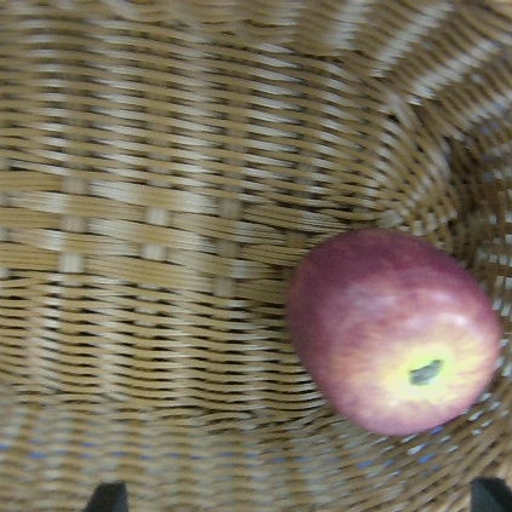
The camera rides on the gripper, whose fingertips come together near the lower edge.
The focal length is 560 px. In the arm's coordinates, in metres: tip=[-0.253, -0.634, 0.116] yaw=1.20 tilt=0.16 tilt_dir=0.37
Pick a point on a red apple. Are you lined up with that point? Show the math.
Red apple: pixel (395, 329)
Going straight down, the gripper lands at: (252, 356)
Offset right in the image ≈ 0.044 m
Offset up in the image ≈ 0.032 m
Image right, in the arm's axes = (cos(yaw), sin(yaw)) = (cos(1.20), sin(1.20)) = (0.362, 0.932)
Image up, in the arm's axes = (-sin(yaw), cos(yaw)) = (-0.932, 0.362)
Move = offset right × image right + offset up × image up = 0.044 × (0.362, 0.932) + 0.032 × (-0.932, 0.362) = (-0.014, 0.053) m
Target = tip + move = (-0.253, -0.634) + (-0.014, 0.053) = (-0.267, -0.581) m
Length of the move = √((-0.014)² + 0.053²) = 0.055 m
Lined up (within 0.02 m)? 0.055 ≥ 0.02, so no
